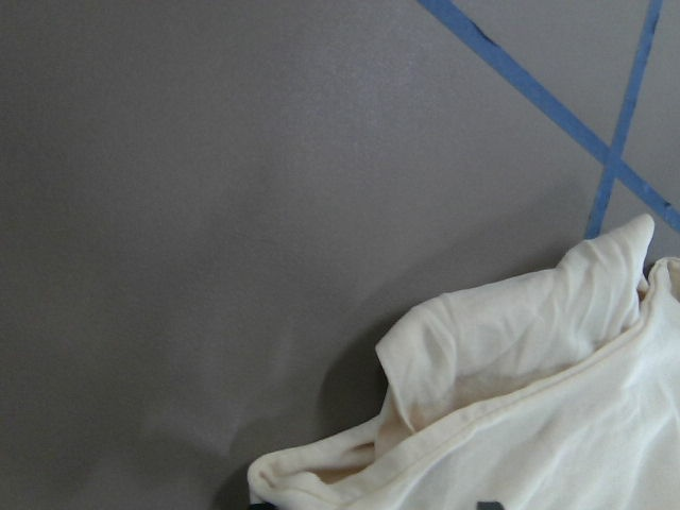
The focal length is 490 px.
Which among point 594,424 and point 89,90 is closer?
point 89,90

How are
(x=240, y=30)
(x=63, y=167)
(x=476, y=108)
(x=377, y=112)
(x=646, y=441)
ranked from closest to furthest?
(x=63, y=167), (x=240, y=30), (x=377, y=112), (x=476, y=108), (x=646, y=441)

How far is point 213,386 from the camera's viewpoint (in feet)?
0.47

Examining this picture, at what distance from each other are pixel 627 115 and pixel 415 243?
0.15m

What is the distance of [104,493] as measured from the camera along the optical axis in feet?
0.42

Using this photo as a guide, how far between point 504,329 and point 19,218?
159 mm

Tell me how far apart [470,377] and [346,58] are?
12.2cm

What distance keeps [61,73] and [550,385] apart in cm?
20.2

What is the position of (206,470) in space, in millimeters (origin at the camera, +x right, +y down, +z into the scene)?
(-38, 61, 142)

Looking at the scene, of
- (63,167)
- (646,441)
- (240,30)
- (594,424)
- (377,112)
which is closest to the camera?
(63,167)

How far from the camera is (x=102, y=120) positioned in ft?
0.42

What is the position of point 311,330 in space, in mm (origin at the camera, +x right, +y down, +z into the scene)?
(-9, 23, 158)

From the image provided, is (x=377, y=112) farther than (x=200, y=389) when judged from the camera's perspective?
Yes

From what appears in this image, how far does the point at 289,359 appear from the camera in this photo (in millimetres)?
154

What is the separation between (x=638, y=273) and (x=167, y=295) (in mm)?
193

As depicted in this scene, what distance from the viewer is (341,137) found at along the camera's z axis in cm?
16.3

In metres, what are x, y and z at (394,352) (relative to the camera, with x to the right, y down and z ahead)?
(0.017, 0.030, 0.155)

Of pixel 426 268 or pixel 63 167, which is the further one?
pixel 426 268

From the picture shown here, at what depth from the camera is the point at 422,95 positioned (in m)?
0.18

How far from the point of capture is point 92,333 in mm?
129

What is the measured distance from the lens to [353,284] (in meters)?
0.17

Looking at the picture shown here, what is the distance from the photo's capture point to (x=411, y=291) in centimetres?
17.6

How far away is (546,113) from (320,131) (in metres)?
0.11
